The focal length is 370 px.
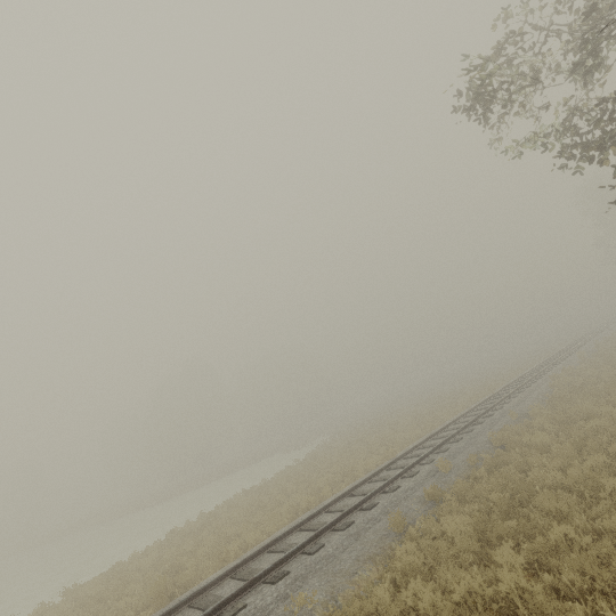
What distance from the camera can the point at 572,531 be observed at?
636cm

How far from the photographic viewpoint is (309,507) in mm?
14130

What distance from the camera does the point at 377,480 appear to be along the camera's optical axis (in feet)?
44.5

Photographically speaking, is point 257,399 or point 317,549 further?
point 257,399

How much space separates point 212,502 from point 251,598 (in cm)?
2649

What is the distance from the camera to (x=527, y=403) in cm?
1847

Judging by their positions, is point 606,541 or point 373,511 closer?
point 606,541

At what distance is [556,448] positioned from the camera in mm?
11451

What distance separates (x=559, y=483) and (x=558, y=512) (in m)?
2.31

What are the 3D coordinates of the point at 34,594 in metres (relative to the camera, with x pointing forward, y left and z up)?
(21.46, 16.68, -17.53)

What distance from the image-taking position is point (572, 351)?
31741 mm

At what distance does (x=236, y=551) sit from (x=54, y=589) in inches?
703

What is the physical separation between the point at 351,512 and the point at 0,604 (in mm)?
27785

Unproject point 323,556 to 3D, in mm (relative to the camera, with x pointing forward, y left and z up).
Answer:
(8852, -350, -6053)

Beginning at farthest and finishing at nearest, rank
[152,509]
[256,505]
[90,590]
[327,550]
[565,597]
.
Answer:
[152,509] → [256,505] → [90,590] → [327,550] → [565,597]

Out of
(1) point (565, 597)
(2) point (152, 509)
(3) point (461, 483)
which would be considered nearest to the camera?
(1) point (565, 597)

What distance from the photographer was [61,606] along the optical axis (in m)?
13.2

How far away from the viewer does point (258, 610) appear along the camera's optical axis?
7.37 meters
